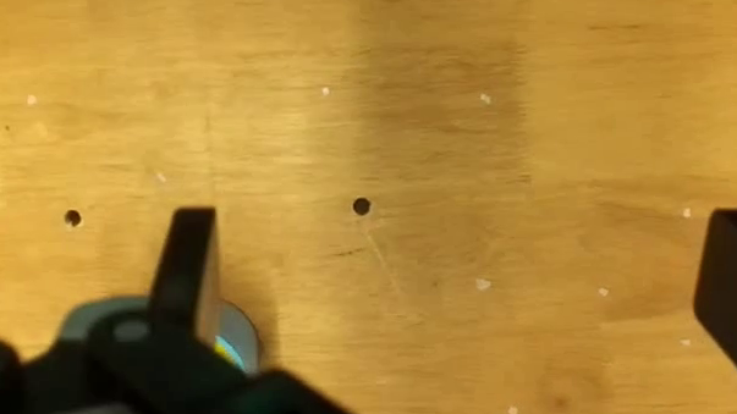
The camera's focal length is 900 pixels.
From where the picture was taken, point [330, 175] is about 48.9cm away.
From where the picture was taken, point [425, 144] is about 48.9cm away.
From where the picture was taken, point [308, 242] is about 49.4cm away.
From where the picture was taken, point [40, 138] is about 49.4cm away.
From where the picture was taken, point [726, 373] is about 49.1cm away.
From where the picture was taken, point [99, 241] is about 49.6cm away.
